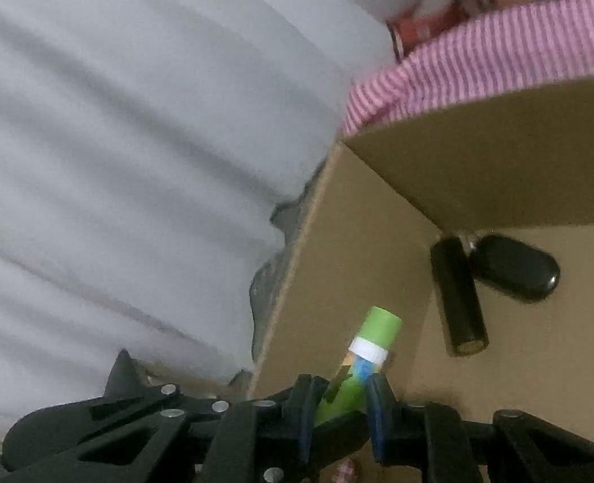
is the camera less than 3 in away from the surface at (298, 255)
Reply YES or NO. Answer: NO.
How far back from the lens is the surface at (522, 240)? Measure in inches. Number only. Answer: 9.3
What's the distance from my viewpoint to the surface at (279, 15)? Measure in inches. Number only. Answer: 47.7
The surface at (14, 453) — depth? Measure in inches. Number only. Answer: 4.6
whats closer to the camera the surface at (228, 251) or the surface at (91, 323) Answer: surface at (91, 323)
Report the depth value at the surface at (175, 373). Measure in inches. Number only. Answer: 37.4
How far is it from the surface at (175, 373) over to the surface at (228, 251)? Measure in inches. Number only. Answer: 15.2
